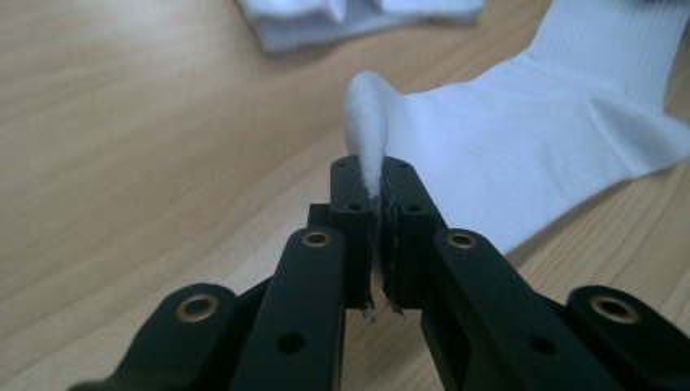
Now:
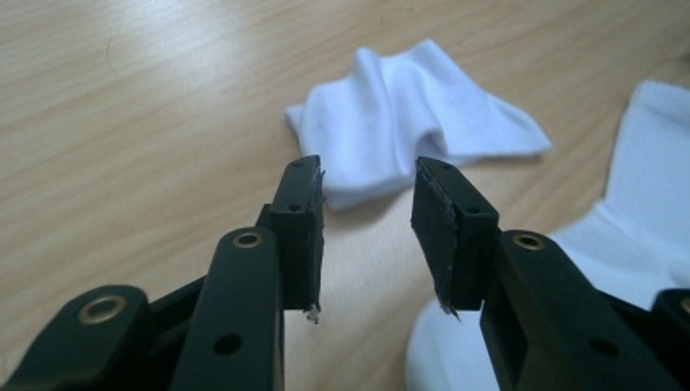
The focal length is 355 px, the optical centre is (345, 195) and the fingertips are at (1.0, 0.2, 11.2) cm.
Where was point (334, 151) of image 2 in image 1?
out of view
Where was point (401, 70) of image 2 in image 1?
out of view
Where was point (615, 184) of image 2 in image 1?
[540, 36]
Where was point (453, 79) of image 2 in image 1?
out of view
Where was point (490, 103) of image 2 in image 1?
out of view
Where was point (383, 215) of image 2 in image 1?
[318, 61]
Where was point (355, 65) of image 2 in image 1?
out of view
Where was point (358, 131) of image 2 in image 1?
out of view
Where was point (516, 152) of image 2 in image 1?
[452, 11]
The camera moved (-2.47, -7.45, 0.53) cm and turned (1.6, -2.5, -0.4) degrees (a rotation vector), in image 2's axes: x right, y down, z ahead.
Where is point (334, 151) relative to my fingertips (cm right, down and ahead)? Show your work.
Same point in image 1: out of view, so can't triangulate
Estimated depth ≈ 17.3 cm
Right of the camera = (x − centre x) × depth ÷ focal length = (334 − 345) × 17.3 ÷ 355 = -0.5 cm
Down from the camera = (y − centre y) × depth ÷ focal length = (151 − 195) × 17.3 ÷ 355 = -2.1 cm
Offset = (right, down, depth) − fingertips = (-0.5, -2.1, 17.3) − (1.0, 0.2, 11.2) = (-1.5, -2.3, 6.1) cm
Between the fingers? no
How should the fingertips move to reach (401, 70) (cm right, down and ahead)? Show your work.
Same point in image 1: out of view, so can't triangulate
Estimated depth ≈ 21.6 cm
Right of the camera = (x − centre x) × depth ÷ focal length = (401 − 345) × 21.6 ÷ 355 = 3.4 cm
Down from the camera = (y − centre y) × depth ÷ focal length = (70 − 195) × 21.6 ÷ 355 = -7.6 cm
Offset = (right, down, depth) − fingertips = (3.4, -7.6, 21.6) − (1.0, 0.2, 11.2) = (2.4, -7.8, 10.4) cm
Between the fingers? no
